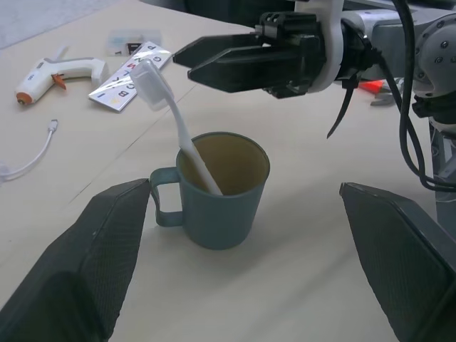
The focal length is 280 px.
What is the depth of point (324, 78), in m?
0.210
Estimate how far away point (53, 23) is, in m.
0.603
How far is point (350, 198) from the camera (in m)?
0.096
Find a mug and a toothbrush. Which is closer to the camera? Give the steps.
Mug: at (208, 226), depth ~ 26.1 cm
Toothbrush: at (152, 88), depth ~ 21.4 cm
Compare the depths: 21.4 < 26.1
Answer: toothbrush
